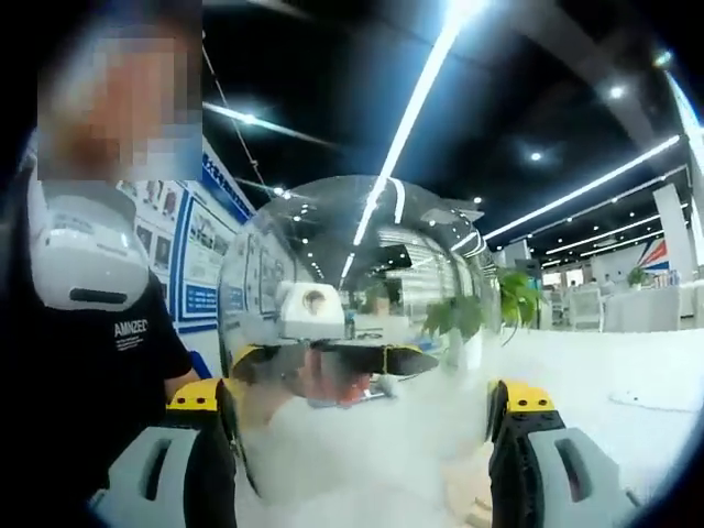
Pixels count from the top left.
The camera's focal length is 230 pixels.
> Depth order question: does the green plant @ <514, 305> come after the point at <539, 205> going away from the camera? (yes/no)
No.
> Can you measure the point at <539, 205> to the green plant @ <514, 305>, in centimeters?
420.9 centimeters.
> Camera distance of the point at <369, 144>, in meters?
2.540 meters.
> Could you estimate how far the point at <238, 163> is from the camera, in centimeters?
255.9 centimeters.
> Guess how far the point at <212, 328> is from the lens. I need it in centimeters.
204.2 centimeters.
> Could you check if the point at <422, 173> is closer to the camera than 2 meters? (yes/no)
No.
